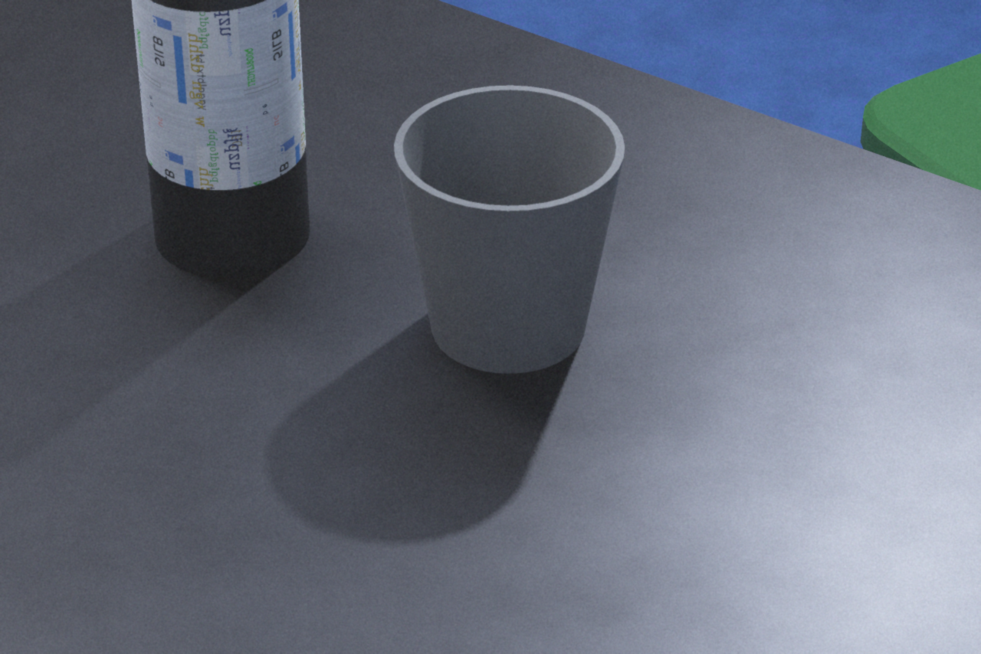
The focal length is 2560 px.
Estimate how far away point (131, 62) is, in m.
1.095
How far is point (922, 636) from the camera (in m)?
0.813
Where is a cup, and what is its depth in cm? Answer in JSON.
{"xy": [503, 256], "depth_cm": 88.0}
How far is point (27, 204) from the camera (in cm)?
100.8
